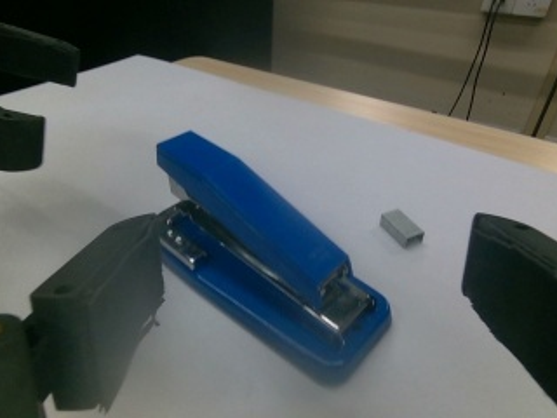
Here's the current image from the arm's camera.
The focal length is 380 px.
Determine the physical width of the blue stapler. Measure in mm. 58 mm.
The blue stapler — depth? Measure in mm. 179 mm.
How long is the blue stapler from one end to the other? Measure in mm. 129 mm.
